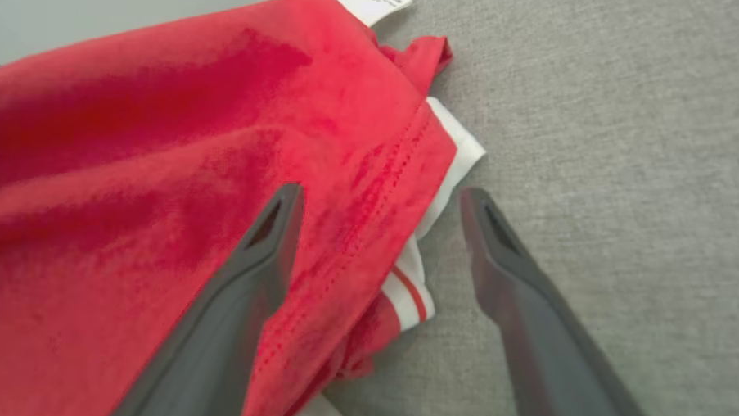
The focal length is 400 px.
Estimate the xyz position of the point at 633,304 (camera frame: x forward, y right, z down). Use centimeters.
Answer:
(11.0, 7.4, 2.7)

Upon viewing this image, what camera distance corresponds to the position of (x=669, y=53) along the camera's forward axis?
5.05 inches

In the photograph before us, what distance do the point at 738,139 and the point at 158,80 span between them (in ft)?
0.642

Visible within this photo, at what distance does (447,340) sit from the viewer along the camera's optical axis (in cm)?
13.2

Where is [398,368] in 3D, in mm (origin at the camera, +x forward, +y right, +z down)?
(136, 10, 53)

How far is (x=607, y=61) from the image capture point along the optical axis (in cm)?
13.8

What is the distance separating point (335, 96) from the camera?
152 mm

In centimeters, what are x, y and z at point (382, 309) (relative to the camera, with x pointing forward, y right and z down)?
(12.1, 0.4, 2.9)

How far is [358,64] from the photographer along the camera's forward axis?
0.495 feet

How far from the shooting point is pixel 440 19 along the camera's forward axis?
188 mm

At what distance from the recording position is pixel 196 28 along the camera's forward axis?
15.2cm

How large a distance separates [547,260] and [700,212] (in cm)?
4.4

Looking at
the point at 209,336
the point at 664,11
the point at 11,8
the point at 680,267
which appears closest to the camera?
the point at 209,336

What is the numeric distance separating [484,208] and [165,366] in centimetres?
7.0

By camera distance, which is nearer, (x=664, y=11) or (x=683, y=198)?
(x=683, y=198)

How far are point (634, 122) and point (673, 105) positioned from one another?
1.3cm

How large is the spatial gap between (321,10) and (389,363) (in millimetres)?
143

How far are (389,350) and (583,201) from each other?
8.1 cm

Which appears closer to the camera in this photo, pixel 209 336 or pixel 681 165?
pixel 209 336

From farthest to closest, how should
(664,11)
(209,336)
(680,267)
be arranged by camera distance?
(664,11)
(680,267)
(209,336)

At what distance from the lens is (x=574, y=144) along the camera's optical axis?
0.435 feet

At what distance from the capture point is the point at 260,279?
0.080 metres

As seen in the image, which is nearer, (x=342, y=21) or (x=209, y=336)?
(x=209, y=336)
